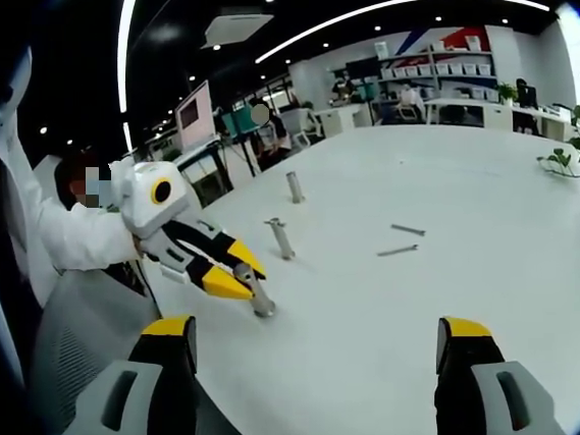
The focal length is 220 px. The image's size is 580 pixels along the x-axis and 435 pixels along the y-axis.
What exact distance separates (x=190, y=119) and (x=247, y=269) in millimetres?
879

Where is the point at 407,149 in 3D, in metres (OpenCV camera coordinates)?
(0.350, -0.211, 0.564)

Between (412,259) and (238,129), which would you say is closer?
(412,259)

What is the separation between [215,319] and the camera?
0.788 feet

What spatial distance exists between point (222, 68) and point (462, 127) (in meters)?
2.030

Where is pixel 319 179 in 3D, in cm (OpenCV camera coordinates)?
(7.4, -9.5, 53.7)

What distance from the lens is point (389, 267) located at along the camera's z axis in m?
0.226

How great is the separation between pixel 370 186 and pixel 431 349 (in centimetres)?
34.2

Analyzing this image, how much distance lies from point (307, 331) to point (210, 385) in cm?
11.9

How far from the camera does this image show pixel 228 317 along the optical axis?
23.8cm

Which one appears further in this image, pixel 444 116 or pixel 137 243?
pixel 444 116

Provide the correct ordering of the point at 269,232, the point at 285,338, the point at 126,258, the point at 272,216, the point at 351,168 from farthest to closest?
1. the point at 351,168
2. the point at 272,216
3. the point at 269,232
4. the point at 126,258
5. the point at 285,338

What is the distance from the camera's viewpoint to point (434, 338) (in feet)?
0.438

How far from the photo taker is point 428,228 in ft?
0.839

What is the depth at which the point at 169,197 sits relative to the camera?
200 millimetres

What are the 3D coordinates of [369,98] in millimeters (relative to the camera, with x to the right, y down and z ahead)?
(1420, -2220, 3365)

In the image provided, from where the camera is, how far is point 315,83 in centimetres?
505.4

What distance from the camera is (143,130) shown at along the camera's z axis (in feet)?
14.012

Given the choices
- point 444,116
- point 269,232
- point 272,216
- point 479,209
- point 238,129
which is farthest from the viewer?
point 444,116

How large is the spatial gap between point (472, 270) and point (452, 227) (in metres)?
0.085

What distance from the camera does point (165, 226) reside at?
0.709ft

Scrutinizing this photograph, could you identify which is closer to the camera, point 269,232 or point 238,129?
point 269,232

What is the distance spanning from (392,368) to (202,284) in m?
0.182
